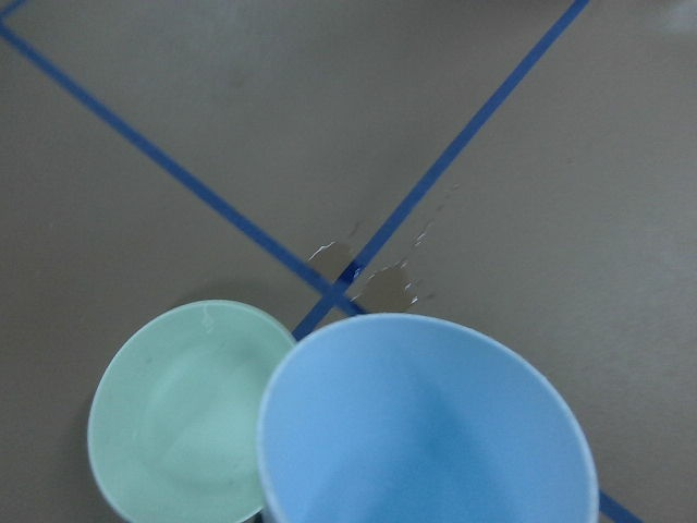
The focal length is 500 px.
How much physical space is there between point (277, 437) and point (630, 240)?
0.30m

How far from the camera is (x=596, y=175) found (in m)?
0.36

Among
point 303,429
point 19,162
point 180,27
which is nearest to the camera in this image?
point 303,429

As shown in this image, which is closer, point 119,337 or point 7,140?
point 119,337

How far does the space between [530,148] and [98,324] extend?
32.8cm

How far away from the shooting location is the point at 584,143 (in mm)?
373

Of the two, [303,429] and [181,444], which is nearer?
[303,429]

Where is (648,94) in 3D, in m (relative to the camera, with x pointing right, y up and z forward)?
(0.232, 0.128, 0.388)

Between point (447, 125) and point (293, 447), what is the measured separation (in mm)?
305

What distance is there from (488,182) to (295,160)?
142 millimetres

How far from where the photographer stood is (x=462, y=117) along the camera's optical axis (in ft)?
1.27

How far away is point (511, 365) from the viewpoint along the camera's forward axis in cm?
14.0

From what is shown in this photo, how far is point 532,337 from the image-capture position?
318mm

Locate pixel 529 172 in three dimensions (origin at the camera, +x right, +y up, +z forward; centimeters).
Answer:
(13.2, 6.3, 36.5)

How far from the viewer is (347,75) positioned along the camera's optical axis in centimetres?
40.6

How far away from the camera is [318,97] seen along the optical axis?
398 mm

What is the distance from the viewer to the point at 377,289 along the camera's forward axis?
0.34m

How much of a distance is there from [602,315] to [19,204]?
1.368 feet

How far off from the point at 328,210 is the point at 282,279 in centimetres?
6.0

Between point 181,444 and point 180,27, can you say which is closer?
point 181,444

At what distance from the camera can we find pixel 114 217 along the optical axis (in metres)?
0.36

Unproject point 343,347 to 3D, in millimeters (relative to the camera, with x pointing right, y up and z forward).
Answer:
(-1, -25, 141)

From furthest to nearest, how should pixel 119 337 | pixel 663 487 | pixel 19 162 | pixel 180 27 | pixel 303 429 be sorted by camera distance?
pixel 180 27 > pixel 19 162 > pixel 119 337 > pixel 663 487 > pixel 303 429
